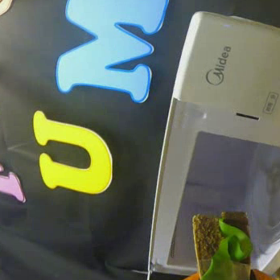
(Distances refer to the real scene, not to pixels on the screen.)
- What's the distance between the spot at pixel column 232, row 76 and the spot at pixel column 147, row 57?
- 20.1 inches
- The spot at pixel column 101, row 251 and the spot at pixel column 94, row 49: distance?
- approx 38.0 inches
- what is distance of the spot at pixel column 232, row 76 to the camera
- That's 7.4 inches.
